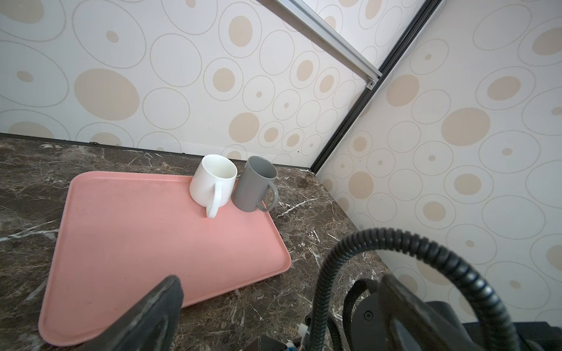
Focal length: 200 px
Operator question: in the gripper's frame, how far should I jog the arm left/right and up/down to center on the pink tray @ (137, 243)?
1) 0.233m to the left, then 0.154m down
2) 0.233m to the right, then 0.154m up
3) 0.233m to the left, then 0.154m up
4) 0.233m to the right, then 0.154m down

1

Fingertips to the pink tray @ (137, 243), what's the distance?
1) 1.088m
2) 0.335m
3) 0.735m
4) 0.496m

2

